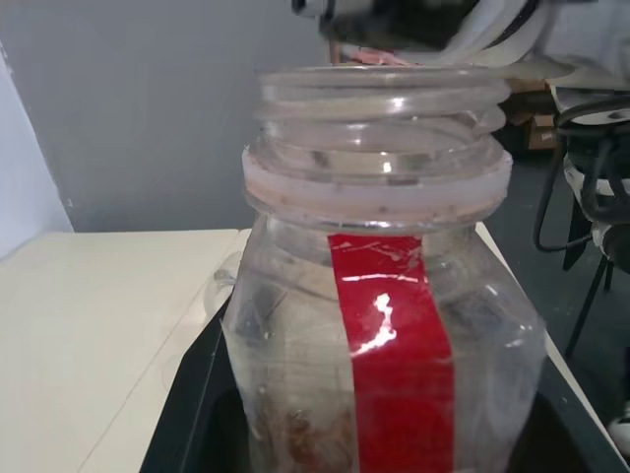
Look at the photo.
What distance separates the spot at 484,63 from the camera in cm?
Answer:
20 centimetres
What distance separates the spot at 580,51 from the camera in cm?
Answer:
20 centimetres
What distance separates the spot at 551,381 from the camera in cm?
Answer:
7 centimetres
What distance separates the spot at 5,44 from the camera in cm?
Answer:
65 centimetres
